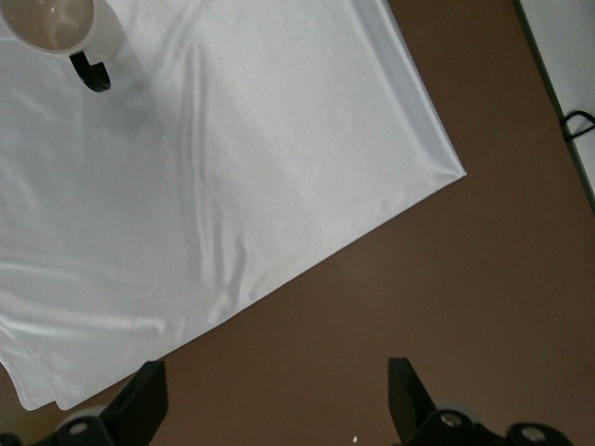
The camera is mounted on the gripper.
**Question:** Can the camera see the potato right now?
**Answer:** no

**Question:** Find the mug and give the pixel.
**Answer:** column 60, row 21

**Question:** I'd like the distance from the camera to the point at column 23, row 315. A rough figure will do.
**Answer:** 51 cm

